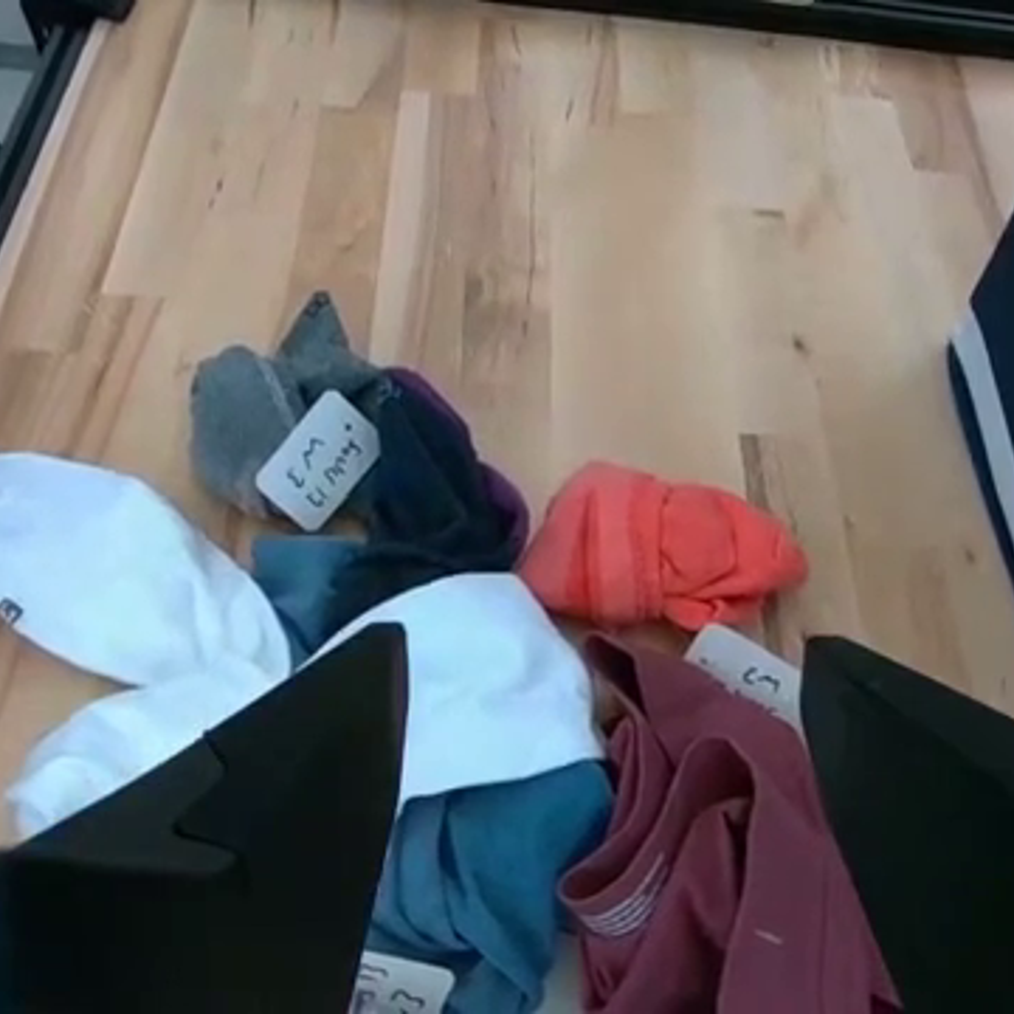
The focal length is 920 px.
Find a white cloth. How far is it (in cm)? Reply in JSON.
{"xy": [85, 561], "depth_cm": 35.5}
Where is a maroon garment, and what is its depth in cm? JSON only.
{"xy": [711, 899], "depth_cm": 27.0}
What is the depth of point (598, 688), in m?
0.317
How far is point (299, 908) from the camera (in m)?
0.069
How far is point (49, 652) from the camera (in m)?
0.351
